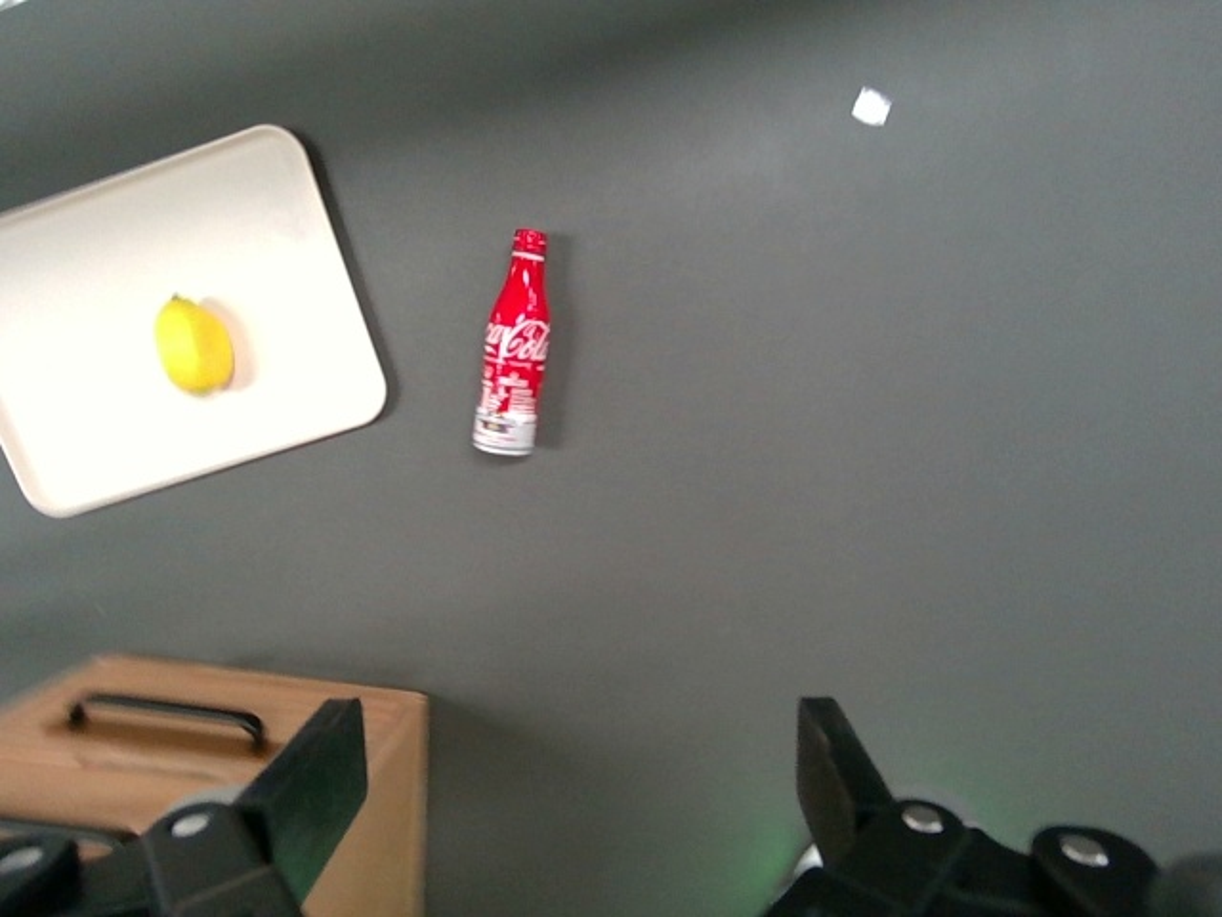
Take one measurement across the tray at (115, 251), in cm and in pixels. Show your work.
Actual size ≈ 26.6 cm
Edge pixels: (113, 177), (214, 470)
Size in the image = √((214 − 113)² + (470 − 177)²) = 310 px
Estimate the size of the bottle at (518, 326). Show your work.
Actual size ≈ 18.8 cm
Edge pixels: (501, 456), (532, 229)
Size in the image = √((532 − 501)² + (456 − 229)²) = 229 px
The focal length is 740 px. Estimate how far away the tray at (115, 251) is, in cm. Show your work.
Depth = focal length × actual size / size in the image = 740 × 26.6 / 310 = 63.5 cm
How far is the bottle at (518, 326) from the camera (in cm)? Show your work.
Depth = focal length × actual size / size in the image = 740 × 18.8 / 229 = 60.8 cm
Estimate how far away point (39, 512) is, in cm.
69.0
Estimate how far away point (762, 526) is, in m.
0.653
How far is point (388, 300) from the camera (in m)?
0.639
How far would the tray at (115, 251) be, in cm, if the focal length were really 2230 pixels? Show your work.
Depth = focal length × actual size / size in the image = 2230 × 26.6 / 310 = 191.3 cm
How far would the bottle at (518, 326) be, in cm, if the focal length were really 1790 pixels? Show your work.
Depth = focal length × actual size / size in the image = 1790 × 18.8 / 229 = 147.0 cm
